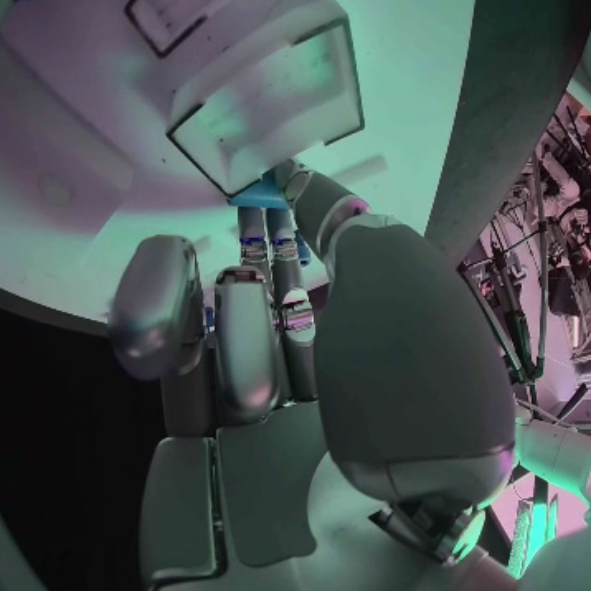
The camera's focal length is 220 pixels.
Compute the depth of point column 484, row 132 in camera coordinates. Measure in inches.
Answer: Maybe 4.3 inches.
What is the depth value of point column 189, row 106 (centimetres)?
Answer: Point column 189, row 106 sits about 6.4 centimetres away.
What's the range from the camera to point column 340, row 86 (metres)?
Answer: It's roughly 0.079 metres from the lens.
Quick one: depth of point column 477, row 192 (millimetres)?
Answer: That's 178 millimetres.
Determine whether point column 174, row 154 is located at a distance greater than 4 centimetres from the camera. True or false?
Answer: true
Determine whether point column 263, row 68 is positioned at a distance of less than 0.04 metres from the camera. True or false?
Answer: false
